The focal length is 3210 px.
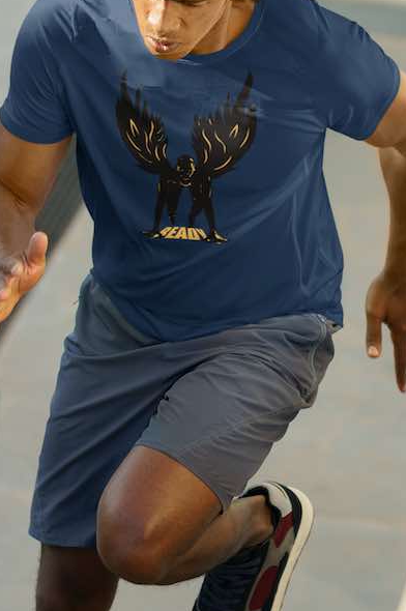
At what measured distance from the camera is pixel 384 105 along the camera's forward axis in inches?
213

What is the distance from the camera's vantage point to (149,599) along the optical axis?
9.02 m

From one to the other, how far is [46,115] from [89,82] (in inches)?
5.1

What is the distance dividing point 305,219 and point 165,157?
521 millimetres

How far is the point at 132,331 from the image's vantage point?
578cm

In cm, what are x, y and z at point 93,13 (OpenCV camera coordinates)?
(-18, -48, 523)

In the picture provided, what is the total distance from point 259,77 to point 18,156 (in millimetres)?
476

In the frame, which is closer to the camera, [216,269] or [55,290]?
[216,269]

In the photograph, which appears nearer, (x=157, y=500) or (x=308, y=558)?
(x=157, y=500)

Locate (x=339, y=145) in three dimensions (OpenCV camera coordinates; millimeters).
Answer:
(498, -585, 11725)

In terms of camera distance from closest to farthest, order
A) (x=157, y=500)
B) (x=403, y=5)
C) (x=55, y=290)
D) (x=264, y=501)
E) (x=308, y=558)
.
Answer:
(x=157, y=500), (x=264, y=501), (x=308, y=558), (x=55, y=290), (x=403, y=5)

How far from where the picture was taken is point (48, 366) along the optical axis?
1024cm

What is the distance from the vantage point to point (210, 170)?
528 centimetres

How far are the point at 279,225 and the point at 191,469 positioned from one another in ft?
1.62

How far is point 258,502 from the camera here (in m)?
6.27

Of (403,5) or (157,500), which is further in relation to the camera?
(403,5)

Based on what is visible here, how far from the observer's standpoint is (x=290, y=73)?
207 inches

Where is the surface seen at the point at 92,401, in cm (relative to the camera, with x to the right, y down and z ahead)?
(-20, 17, 580)

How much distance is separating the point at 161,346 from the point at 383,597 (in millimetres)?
3339

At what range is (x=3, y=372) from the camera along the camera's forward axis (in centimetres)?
1020

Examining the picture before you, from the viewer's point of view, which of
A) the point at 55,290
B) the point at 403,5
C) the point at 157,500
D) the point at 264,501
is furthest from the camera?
the point at 403,5

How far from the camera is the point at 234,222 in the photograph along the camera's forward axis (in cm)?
546

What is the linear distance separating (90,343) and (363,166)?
18.9ft
